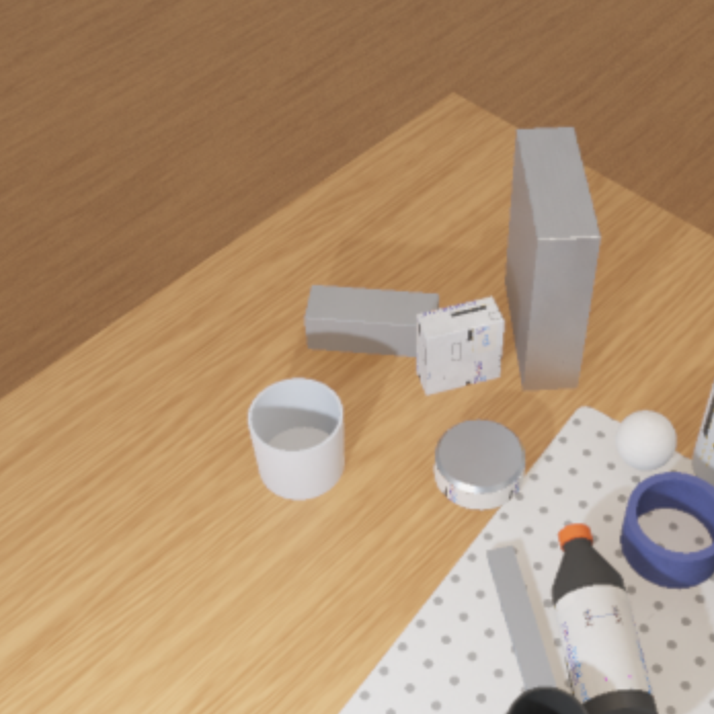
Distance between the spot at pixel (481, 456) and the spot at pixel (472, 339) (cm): 12.0 cm
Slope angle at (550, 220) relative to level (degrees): 0 deg
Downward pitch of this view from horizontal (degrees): 49 deg
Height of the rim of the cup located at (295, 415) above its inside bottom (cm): 6.9 cm
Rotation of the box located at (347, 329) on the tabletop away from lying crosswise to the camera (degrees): 8 deg
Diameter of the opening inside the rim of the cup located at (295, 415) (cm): 8.1 cm
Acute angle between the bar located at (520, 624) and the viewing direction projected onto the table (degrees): 8 deg
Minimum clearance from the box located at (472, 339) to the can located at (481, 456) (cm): 6.4 cm
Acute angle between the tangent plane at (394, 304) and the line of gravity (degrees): 90 deg
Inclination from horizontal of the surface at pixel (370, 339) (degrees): 90 deg
